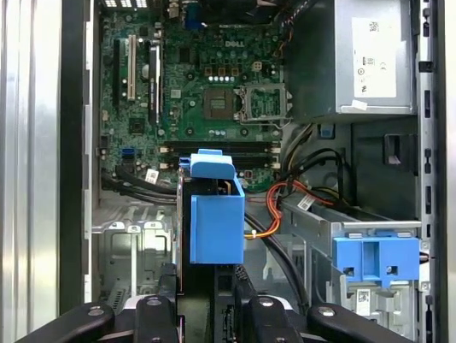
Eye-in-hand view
(1) the blue bracket at (382, 259) how wide
I need it in millimeters. A rough figure will do.
Solution: About 43 mm.
